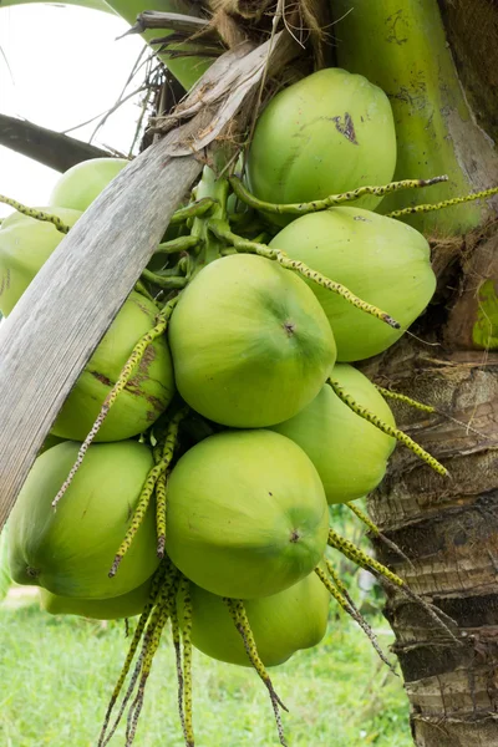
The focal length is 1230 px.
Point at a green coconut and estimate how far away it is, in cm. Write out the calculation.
Pixel: (249, 342)
Endpoints: (230, 255), (267, 425)
Size in the image = √((267 − 230)² + (425 − 255)²) = 174 px
Actual size ≈ 16.7 cm
Distance from the camera = focal length × actual size ÷ size in the image = 1230 × 16.7 ÷ 174 = 118.1 cm
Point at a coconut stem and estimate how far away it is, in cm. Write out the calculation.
Pixel: (326, 201)
Endpoints: (242, 201), (446, 181)
Size in the image = √((446 − 242)² + (201 − 181)²) = 205 px
Actual size ≈ 21.8 cm
Distance from the camera = focal length × actual size ÷ size in the image = 1230 × 21.8 ÷ 205 = 130.8 cm
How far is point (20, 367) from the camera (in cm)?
112.1
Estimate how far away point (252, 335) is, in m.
1.18
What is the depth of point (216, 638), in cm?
130.4
